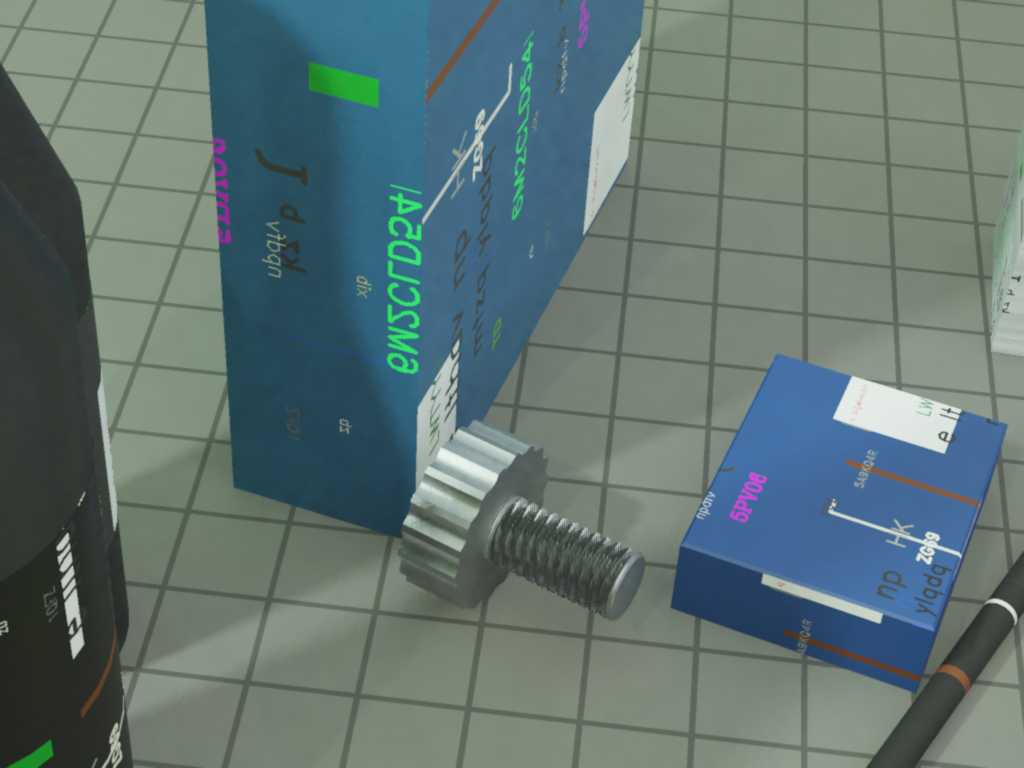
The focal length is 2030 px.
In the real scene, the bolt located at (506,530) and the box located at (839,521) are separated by 9.1 centimetres, point to point.
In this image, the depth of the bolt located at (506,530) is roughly 53.4 centimetres.
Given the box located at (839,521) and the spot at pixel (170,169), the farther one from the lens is the spot at pixel (170,169).
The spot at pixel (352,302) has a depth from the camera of 51.7 centimetres.
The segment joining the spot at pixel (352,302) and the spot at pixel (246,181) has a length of 4.1 centimetres.
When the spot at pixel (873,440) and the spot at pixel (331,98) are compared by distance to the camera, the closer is the spot at pixel (331,98).
